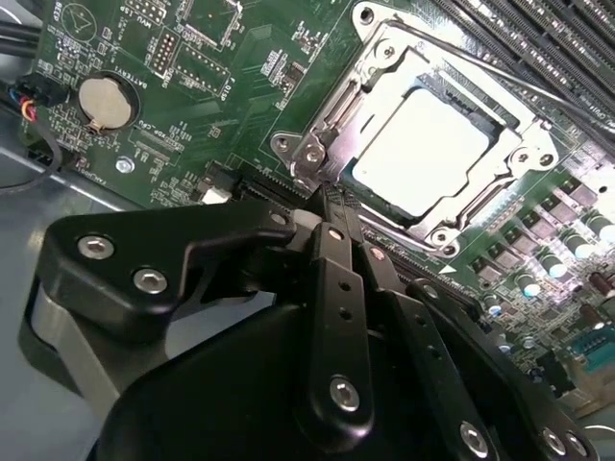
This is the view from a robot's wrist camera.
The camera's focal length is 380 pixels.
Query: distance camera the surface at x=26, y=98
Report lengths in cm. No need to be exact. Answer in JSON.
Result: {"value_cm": 13}
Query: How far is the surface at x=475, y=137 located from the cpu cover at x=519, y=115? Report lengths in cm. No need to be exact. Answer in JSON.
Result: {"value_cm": 2}
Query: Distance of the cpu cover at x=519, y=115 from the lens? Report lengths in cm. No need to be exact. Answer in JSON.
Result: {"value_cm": 15}
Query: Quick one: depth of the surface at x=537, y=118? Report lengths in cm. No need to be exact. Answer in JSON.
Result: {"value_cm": 15}
